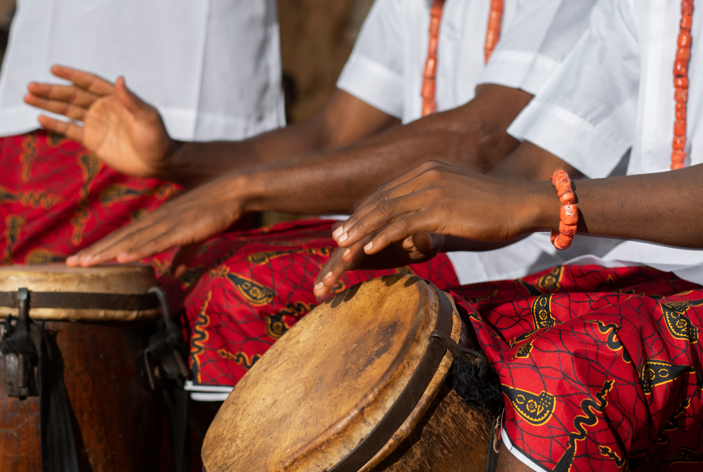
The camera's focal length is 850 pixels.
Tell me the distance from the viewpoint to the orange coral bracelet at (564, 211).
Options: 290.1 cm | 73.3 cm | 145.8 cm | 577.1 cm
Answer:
73.3 cm
